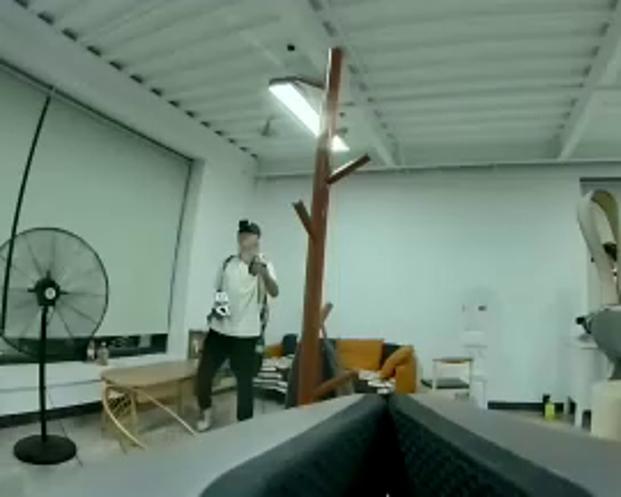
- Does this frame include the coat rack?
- yes
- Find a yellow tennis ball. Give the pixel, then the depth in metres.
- I can't spot any yellow tennis ball.
